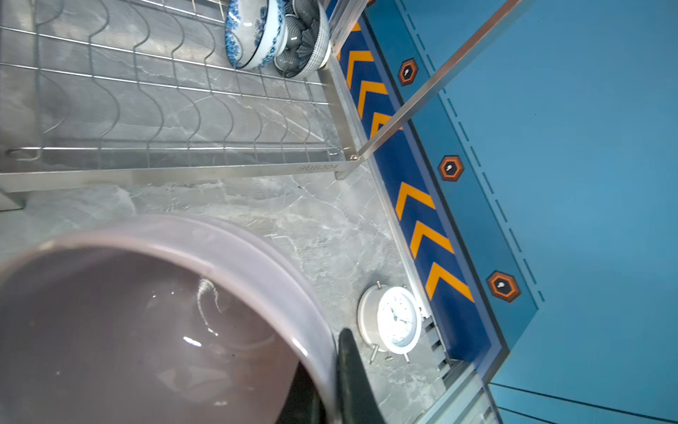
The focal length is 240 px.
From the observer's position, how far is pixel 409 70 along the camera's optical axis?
1.516ft

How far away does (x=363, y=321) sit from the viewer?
1.121ft

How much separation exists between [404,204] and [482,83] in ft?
0.79

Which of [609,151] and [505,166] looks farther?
[505,166]

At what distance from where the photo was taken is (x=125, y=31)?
0.32 meters

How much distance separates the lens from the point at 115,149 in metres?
0.27

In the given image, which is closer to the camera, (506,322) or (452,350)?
(506,322)

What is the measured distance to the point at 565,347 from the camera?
1.079 ft

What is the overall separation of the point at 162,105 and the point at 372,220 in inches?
13.92

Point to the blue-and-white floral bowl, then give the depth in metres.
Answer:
(253, 33), 0.376 metres

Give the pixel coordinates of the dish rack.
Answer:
(176, 172)

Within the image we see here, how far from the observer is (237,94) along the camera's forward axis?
376 millimetres

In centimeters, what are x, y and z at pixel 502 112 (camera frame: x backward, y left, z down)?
(-35.0, -25.2, -13.1)

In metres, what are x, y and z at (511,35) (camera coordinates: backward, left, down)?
(-0.328, -0.249, -0.222)

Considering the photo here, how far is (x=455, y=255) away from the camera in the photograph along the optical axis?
0.44m

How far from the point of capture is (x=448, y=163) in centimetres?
42.4

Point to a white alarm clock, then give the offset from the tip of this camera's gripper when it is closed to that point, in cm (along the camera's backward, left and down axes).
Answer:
(394, 319), offset (-24.2, -8.8, 9.8)

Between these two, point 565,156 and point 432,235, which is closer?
point 565,156

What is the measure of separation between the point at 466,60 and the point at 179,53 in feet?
1.26

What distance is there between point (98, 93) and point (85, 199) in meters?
0.13

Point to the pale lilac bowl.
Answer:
(146, 311)
